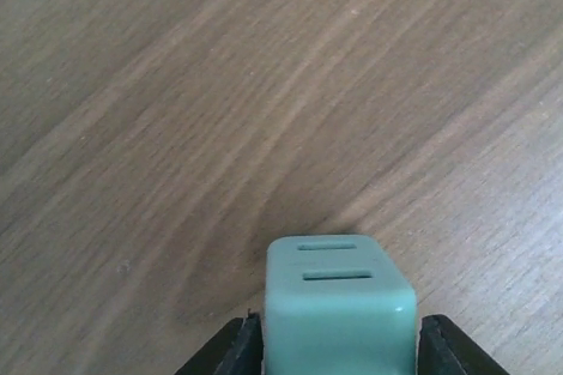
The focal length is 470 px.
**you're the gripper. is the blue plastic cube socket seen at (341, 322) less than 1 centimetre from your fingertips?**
No.

